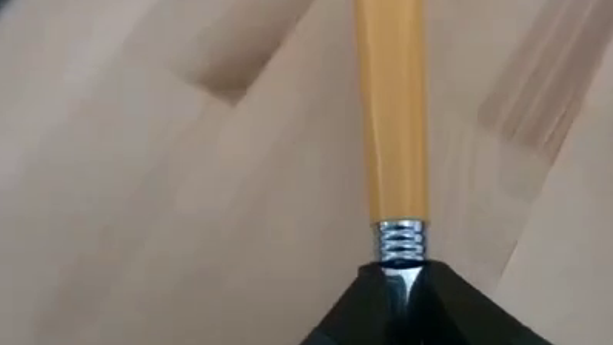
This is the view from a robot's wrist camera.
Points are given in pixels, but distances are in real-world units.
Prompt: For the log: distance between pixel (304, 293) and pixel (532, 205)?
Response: about 3 inches

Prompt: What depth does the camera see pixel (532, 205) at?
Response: about 5 inches

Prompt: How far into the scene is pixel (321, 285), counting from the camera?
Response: about 5 inches

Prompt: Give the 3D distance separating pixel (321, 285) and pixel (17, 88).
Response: about 4 inches

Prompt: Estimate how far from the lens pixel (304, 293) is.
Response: about 5 inches

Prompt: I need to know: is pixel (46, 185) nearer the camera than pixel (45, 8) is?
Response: yes

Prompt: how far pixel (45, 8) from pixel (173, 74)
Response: about 2 inches

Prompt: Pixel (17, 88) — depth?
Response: about 6 inches

